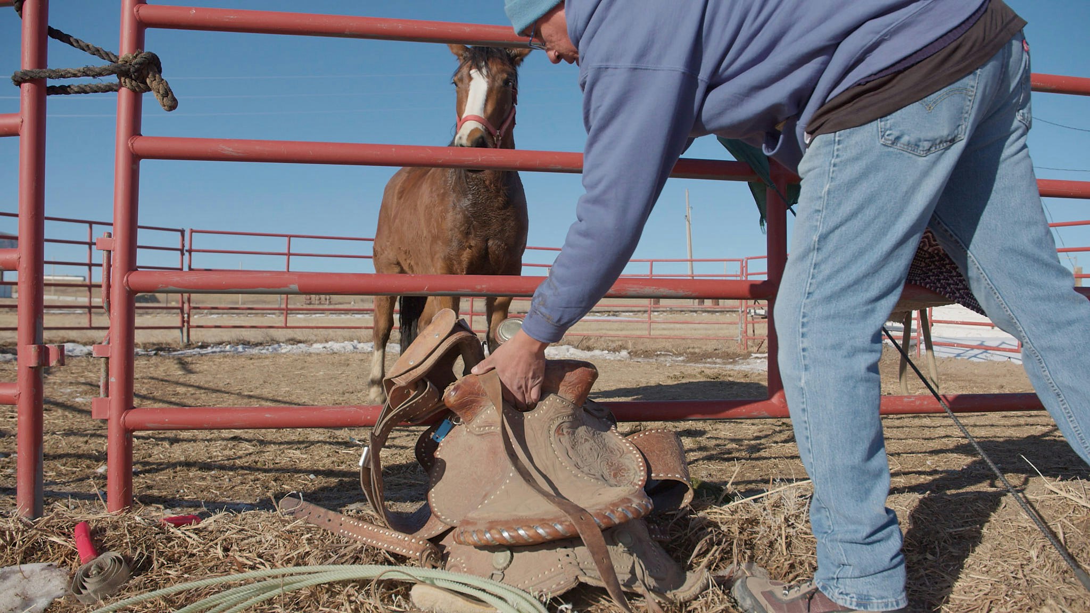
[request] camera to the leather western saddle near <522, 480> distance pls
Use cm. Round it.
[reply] 145
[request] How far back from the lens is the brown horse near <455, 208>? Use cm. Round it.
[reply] 373
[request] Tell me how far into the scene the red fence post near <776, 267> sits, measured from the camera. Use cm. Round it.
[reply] 196
